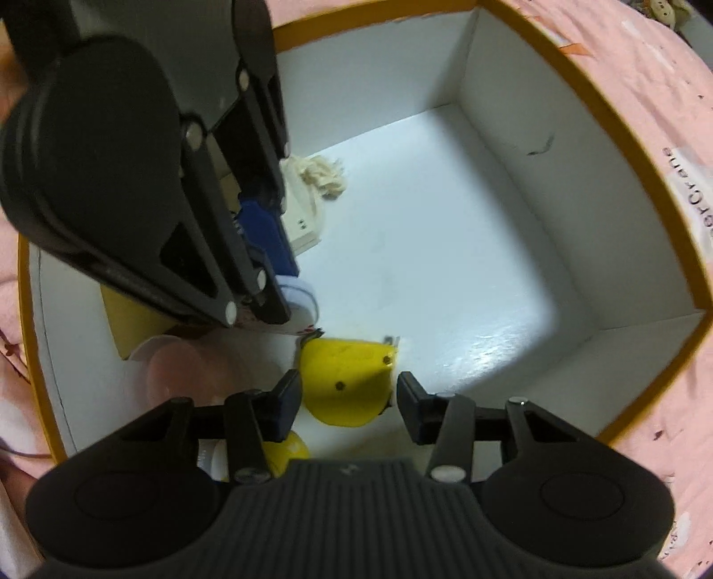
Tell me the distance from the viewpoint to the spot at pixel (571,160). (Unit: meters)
It's 0.145 m away.

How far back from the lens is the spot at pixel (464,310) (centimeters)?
Approximately 20.1 cm.

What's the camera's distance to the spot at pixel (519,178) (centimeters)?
Roughly 20.0 cm.

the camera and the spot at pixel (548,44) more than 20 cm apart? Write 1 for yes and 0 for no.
0

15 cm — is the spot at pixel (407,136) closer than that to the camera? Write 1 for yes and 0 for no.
0

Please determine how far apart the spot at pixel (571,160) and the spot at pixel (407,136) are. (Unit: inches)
They're about 4.7 in apart.

